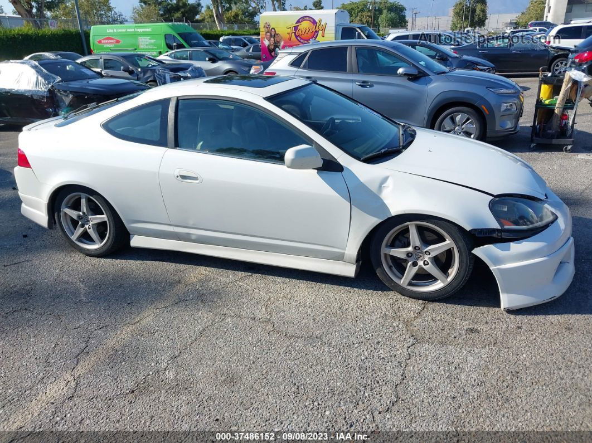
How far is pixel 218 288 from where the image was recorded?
3.84 meters

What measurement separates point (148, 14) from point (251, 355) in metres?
60.8

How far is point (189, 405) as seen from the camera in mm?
2674

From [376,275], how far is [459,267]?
2.60 ft

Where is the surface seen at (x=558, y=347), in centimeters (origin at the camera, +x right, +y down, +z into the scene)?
(155, 75, 295)

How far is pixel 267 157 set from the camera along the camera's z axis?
3654 millimetres

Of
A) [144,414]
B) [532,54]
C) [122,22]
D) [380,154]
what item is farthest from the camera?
[122,22]

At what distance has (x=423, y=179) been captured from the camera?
3352 millimetres

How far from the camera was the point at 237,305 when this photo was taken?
11.8 feet

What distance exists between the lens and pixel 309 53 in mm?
8227

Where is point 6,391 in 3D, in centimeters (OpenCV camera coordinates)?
(-166, 97, 285)

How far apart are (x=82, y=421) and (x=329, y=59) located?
6.84 m

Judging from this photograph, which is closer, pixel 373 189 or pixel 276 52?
pixel 373 189

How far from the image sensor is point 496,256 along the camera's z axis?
10.4ft

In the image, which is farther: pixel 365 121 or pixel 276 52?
pixel 276 52

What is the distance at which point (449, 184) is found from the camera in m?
3.30

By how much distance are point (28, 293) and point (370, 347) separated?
107 inches

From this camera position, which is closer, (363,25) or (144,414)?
(144,414)

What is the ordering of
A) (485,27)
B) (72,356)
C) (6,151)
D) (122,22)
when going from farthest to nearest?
(485,27) → (122,22) → (6,151) → (72,356)

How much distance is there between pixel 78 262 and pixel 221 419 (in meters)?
2.50

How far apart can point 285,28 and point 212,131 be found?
1691 cm

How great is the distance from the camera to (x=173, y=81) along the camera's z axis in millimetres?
15359

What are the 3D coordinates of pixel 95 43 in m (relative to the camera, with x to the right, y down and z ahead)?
(-9.39, -8.30, 23.22)
